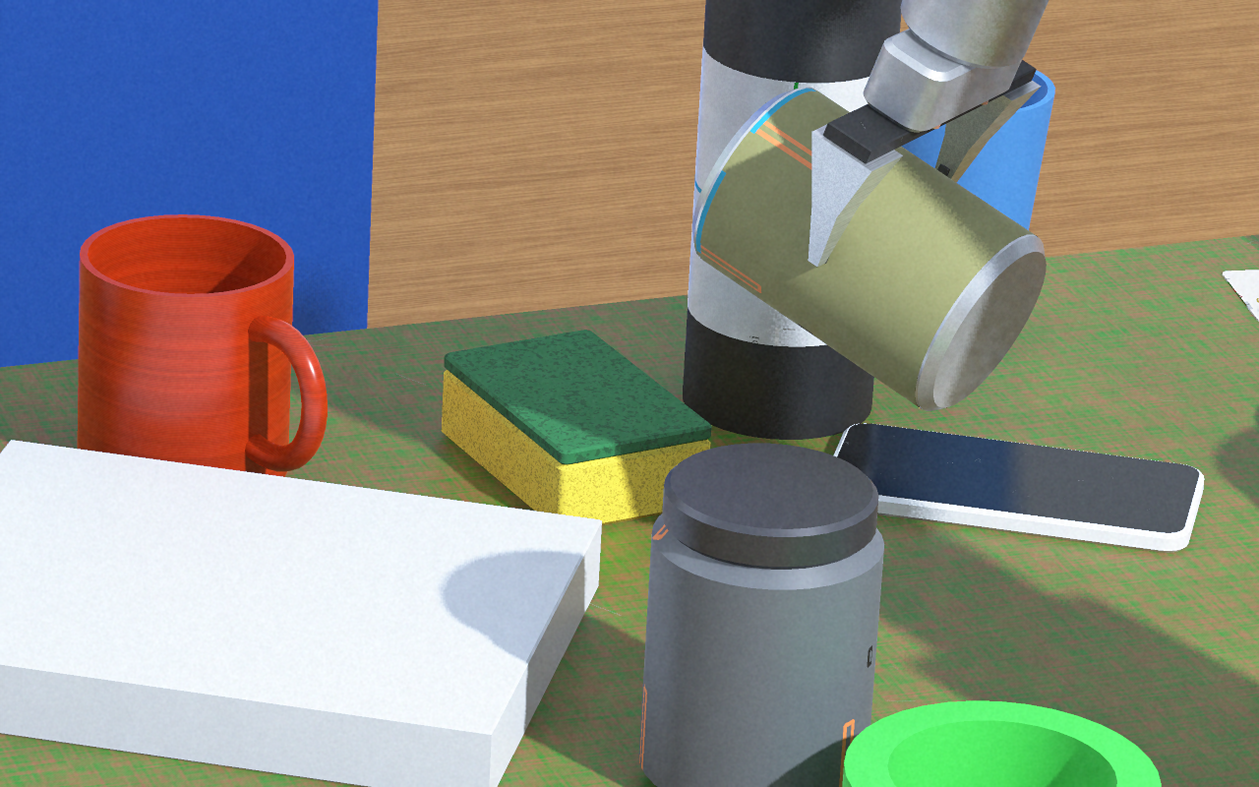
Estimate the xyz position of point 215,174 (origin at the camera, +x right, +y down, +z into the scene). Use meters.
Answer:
(-0.263, -0.139, 3.562)

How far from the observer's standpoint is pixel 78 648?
1.943 metres

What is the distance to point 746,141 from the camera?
1.996 metres

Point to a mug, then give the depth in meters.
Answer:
(194,346), 2.090 meters

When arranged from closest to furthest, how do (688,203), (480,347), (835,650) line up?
(835,650) < (480,347) < (688,203)

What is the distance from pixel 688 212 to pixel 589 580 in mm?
2032

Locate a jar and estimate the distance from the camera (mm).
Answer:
[760, 619], 1872 mm

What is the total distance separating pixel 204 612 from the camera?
1974 mm

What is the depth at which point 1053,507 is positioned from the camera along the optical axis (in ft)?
7.014

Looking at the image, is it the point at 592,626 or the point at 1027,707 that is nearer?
the point at 1027,707

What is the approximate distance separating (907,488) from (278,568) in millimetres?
271

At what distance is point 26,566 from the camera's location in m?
2.000

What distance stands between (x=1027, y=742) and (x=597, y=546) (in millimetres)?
235

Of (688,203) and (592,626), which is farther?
(688,203)

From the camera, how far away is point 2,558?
200.5 centimetres

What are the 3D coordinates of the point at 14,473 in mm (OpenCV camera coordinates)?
(-228, 30, 2071)

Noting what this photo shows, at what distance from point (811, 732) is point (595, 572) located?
190 millimetres

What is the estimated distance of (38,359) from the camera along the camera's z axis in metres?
3.568

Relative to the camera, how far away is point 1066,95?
14.216 feet
